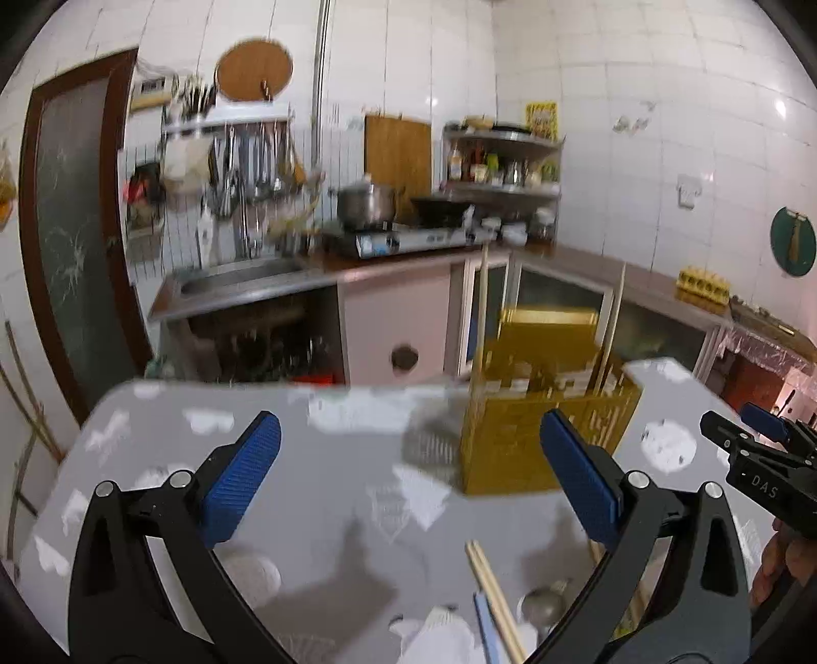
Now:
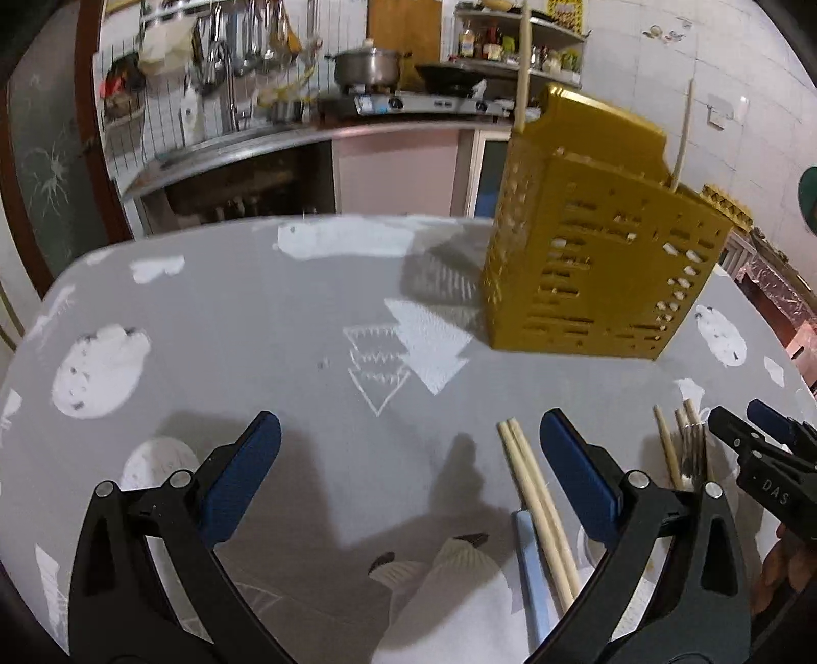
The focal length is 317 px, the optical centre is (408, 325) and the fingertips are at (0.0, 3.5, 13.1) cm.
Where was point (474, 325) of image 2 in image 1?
[453, 480]
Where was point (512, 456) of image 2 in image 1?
[473, 562]
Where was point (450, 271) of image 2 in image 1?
[437, 441]
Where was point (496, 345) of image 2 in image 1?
[468, 492]
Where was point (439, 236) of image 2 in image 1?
[429, 414]
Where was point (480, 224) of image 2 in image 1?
[461, 396]
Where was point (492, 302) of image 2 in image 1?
[464, 466]
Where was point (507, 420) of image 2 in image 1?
[471, 540]
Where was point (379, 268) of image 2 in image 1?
[386, 441]
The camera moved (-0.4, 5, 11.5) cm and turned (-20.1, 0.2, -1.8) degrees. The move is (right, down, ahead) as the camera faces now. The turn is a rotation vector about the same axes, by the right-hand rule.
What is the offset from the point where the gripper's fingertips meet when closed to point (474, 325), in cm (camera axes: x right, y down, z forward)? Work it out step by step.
Same point in image 1: (453, 480)
Lens distortion: too large to triangulate
Depth by eye: about 21.5 cm
Right of the camera = (x - centre x) * depth / focal length = (474 - 408) * 21.5 / 317 = 4.5 cm
Down from the camera = (y - centre y) * depth / focal length = (325 - 325) * 21.5 / 317 = 0.0 cm
Offset = (right, down, depth) - fingertips = (4.5, 0.0, 21.5) - (0.0, 3.5, 13.1) = (4.5, -3.5, 8.4) cm
Between the fingers? no
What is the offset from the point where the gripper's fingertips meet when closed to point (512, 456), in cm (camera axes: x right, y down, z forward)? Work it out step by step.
Same point in image 1: (473, 562)
Lens distortion: too large to triangulate
Depth by eye: about 14.4 cm
Right of the camera: about 5.2 cm
Down from the camera: about 6.6 cm
Offset = (right, down, depth) - fingertips = (5.2, 6.6, 14.4) - (0.0, 3.5, 13.1) = (5.2, 3.1, 1.3) cm
Between the fingers? no
